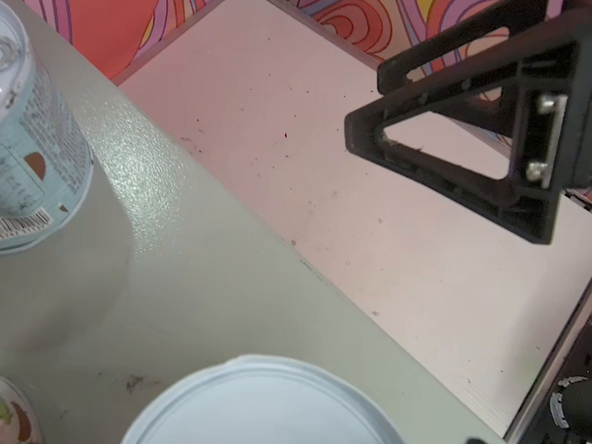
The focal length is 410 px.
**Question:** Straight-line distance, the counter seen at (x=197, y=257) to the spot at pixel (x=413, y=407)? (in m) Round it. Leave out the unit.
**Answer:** 0.10

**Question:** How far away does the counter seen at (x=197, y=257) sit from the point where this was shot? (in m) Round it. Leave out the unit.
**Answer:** 0.17

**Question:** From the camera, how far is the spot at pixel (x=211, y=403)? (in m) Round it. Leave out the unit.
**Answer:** 0.09

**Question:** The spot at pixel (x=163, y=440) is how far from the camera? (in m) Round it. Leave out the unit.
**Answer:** 0.09

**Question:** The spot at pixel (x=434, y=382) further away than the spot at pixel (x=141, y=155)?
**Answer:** No.

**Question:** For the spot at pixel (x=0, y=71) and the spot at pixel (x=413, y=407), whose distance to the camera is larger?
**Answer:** spot at pixel (x=413, y=407)

